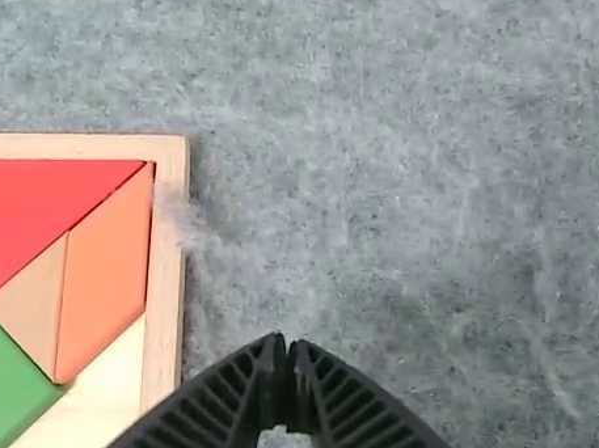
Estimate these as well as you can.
(1) Depth estimate for point (435,330), please. A rough figure will do.
Solution: Somewhere near 0.20 metres.
(2) Say the depth of point (336,261). A rough figure will do.
Solution: 0.20 metres.
(3) Tell me how far into the scene point (586,174) sits, measured from the camera. A rough figure will do.
Solution: Its depth is about 0.21 metres.
(4) What's the distance from my viewpoint to point (193,159)? A rough figure will do.
Solution: Approximately 0.22 metres.
(5) Work out how far point (127,362) is from the camera's viewpoint. A rough figure will do.
Solution: Point (127,362) sits about 0.19 metres away.
(6) Q: distance between point (435,330) and point (130,257)? A rough figure will do.
Solution: Looks like 0.10 metres.
(7) Camera distance of point (130,257)? A rough figure will do.
Solution: Close to 0.20 metres.
